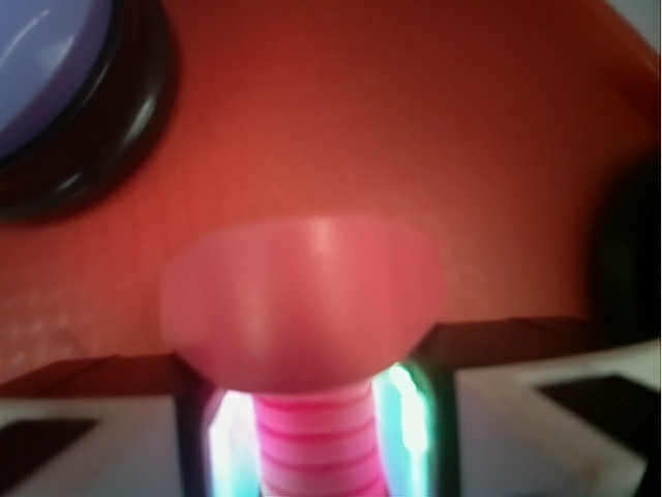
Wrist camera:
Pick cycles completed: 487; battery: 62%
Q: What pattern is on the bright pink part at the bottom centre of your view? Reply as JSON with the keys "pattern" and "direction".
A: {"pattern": "stripes", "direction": "horizontal"}
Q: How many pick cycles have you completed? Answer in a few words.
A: 487 pick cycles
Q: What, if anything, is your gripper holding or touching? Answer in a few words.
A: A pinkish-red object with a rounded top
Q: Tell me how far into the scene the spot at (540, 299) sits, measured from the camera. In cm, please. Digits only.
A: 10.5
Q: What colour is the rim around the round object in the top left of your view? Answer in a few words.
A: Black
